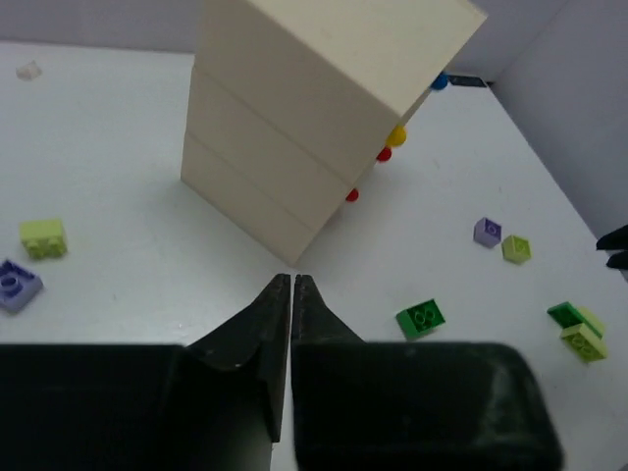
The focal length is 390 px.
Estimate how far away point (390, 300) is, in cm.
47.2
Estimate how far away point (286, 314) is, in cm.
10.3
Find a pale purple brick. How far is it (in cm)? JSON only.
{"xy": [487, 233], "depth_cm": 56.3}
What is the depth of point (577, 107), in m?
0.733
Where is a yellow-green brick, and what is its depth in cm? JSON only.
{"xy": [42, 237], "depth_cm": 34.1}
